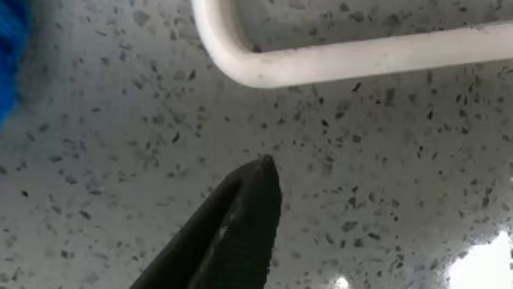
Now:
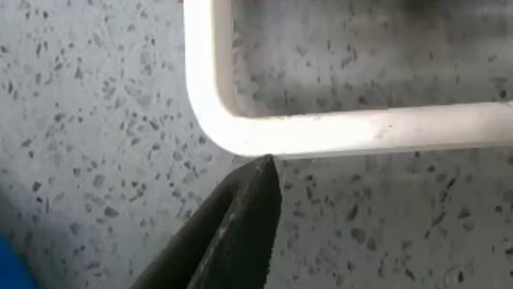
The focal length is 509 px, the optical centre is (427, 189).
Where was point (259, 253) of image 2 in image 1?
on the gripper
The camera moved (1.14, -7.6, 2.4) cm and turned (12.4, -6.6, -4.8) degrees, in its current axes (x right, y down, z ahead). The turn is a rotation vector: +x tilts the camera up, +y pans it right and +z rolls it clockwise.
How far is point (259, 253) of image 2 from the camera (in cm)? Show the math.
Match in image 1: it moves with the camera, so can't triangulate
Depth by eye ≈ 10.4 cm
